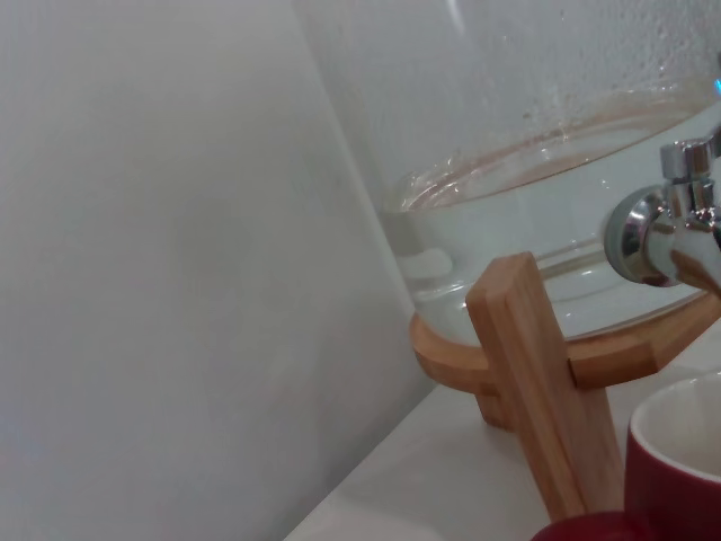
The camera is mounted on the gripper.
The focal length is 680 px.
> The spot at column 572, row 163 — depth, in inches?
Close to 9.1 inches.
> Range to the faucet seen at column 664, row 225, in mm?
It's roughly 214 millimeters from the lens.
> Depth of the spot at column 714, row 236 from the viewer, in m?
The spot at column 714, row 236 sits about 0.199 meters away.
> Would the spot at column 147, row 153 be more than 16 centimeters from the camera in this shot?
yes
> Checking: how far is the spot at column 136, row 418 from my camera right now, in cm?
Roughly 34.3 centimeters from the viewpoint.
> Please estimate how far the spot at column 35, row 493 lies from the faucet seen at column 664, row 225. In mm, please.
About 277 millimeters, straight-line.
